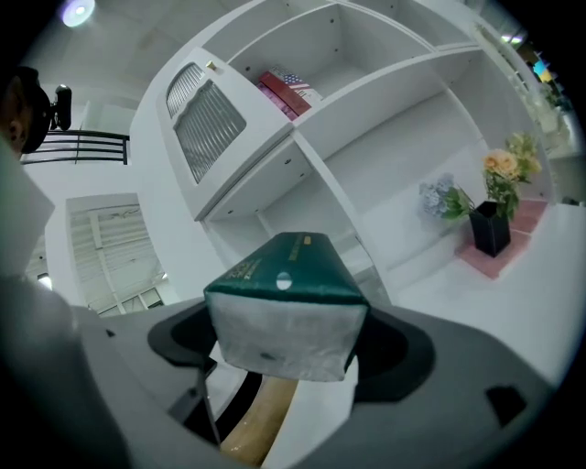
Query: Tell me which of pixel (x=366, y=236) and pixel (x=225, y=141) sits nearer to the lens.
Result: Pixel (x=366, y=236).
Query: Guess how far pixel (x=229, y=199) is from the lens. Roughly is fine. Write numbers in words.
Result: Twenty-seven centimetres.
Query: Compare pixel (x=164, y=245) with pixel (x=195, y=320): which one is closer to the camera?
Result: Pixel (x=195, y=320).
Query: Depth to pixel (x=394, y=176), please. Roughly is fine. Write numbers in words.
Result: Thirty-six centimetres.
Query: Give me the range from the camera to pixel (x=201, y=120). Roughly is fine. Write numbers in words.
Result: Twenty-five centimetres.
